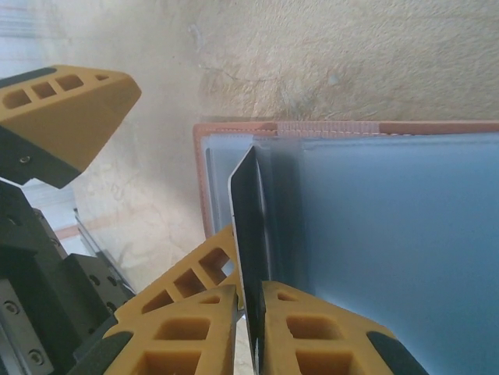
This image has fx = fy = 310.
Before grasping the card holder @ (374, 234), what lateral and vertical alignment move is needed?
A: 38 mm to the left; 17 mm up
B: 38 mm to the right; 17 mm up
B: 38 mm to the right; 17 mm up
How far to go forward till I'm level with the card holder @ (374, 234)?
9 mm.
